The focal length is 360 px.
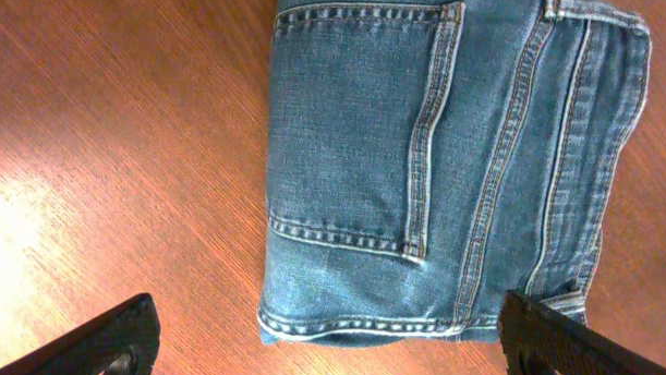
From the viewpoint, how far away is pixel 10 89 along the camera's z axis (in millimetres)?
238

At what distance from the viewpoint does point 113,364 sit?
3.13 inches

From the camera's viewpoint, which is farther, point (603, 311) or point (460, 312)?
point (603, 311)

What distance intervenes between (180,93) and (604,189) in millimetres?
286

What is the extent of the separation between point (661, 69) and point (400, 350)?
28.8cm

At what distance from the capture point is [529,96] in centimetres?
20.5

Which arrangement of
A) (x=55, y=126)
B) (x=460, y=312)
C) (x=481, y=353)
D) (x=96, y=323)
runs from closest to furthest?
1. (x=96, y=323)
2. (x=460, y=312)
3. (x=55, y=126)
4. (x=481, y=353)

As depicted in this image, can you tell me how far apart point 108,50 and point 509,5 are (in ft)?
0.845

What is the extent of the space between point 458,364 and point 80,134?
12.79 inches

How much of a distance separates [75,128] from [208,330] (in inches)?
6.76

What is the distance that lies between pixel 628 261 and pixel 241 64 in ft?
1.075

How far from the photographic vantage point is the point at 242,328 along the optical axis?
0.853 ft

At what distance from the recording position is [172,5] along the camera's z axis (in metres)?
0.240

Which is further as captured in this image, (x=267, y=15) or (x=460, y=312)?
(x=267, y=15)

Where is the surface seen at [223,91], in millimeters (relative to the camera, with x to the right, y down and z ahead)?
(-76, -67, 247)

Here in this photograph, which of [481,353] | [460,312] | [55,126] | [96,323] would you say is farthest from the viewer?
[481,353]

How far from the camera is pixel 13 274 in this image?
24.7cm

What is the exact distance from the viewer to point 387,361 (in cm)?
26.9

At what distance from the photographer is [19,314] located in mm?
249

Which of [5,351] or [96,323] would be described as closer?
[96,323]

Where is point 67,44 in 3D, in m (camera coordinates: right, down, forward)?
(-0.182, -0.098, 0.238)

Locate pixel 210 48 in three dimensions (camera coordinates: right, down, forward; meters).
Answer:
(-0.085, -0.096, 0.244)

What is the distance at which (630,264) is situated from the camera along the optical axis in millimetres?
274
